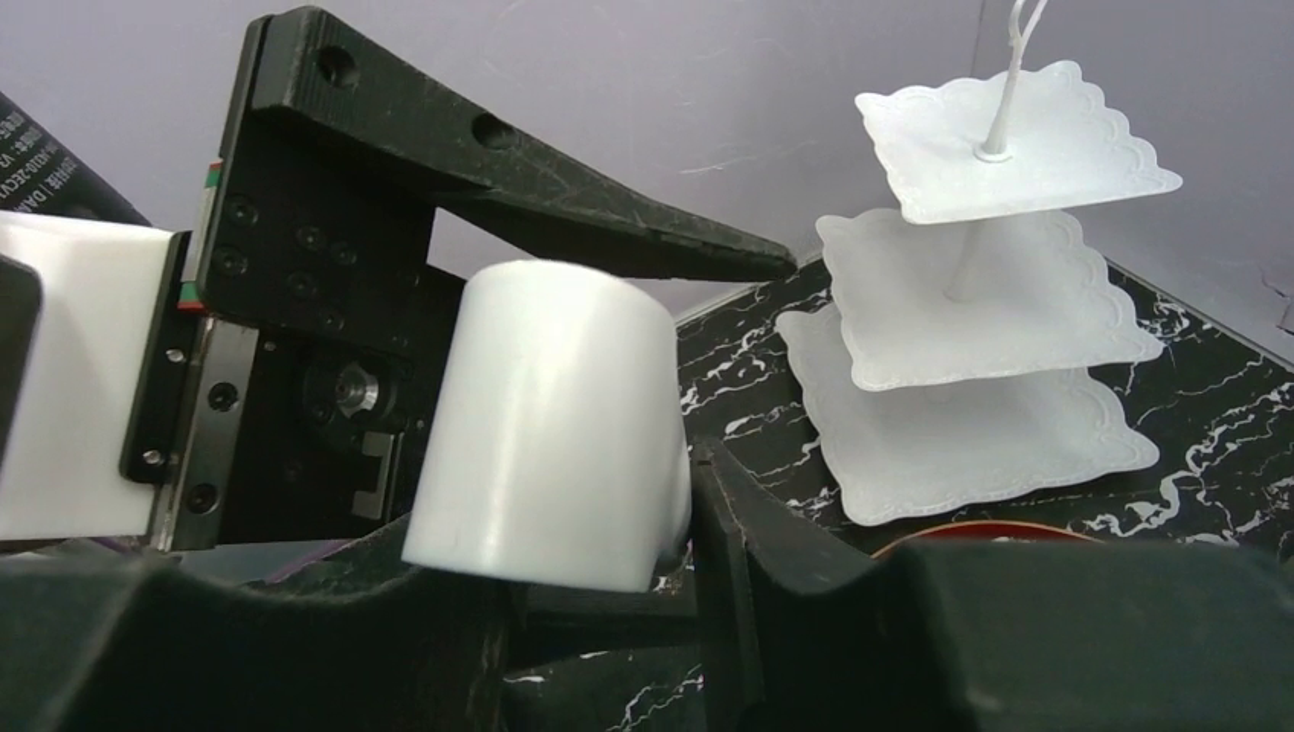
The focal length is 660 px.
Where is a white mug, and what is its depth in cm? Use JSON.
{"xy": [554, 499], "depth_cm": 8.3}
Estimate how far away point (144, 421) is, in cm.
12.3
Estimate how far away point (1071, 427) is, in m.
0.542
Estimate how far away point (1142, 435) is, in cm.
51.8
